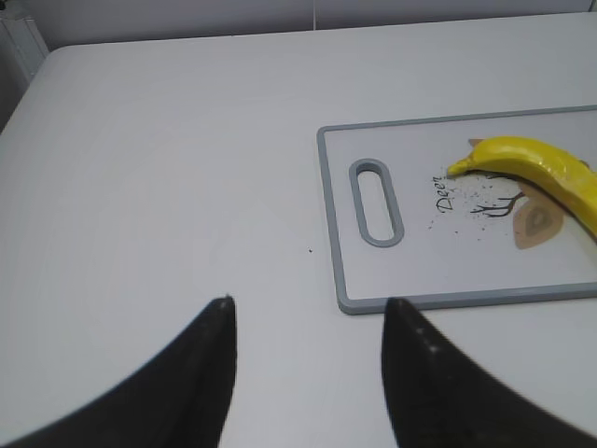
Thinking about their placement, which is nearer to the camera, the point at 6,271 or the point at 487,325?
the point at 487,325

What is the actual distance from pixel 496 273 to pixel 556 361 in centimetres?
7.6

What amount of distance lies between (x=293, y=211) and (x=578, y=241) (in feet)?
0.81

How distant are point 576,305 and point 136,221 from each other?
0.39 meters

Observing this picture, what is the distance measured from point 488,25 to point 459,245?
0.38 m

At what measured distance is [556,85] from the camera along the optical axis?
52.8 cm

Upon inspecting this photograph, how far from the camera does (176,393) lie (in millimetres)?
75

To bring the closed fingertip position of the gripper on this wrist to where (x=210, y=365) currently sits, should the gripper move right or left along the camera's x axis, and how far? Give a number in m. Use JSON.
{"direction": "left", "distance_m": 0.021}

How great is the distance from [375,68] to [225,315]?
0.52 m

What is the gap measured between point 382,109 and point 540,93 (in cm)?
17.8

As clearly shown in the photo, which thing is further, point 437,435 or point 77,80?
point 77,80

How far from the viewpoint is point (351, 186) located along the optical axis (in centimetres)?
44.4

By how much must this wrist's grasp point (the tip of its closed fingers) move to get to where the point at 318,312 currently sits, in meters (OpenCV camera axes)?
(0.012, 0.049, 0.247)

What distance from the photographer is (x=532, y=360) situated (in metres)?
0.33

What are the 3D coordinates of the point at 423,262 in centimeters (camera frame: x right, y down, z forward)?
(10.2, 4.3, 38.5)

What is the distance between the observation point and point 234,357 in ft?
0.39

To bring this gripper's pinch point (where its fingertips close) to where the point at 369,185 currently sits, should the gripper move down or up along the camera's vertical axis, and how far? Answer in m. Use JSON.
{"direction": "up", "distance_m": 0.058}

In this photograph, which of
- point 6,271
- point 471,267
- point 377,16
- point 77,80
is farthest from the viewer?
point 377,16

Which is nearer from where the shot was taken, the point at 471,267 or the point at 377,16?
the point at 471,267

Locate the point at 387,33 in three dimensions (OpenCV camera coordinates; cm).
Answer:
(11.8, -24.2, 62.6)

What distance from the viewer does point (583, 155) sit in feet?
1.48

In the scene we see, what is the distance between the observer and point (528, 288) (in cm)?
36.4

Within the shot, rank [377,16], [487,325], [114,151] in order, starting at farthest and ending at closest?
[377,16]
[114,151]
[487,325]

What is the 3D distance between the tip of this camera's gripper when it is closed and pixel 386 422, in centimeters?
22.8

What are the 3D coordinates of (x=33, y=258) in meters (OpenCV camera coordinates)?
(-0.242, 0.042, 0.417)

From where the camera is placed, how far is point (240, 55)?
614mm

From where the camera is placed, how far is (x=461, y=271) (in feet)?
1.24
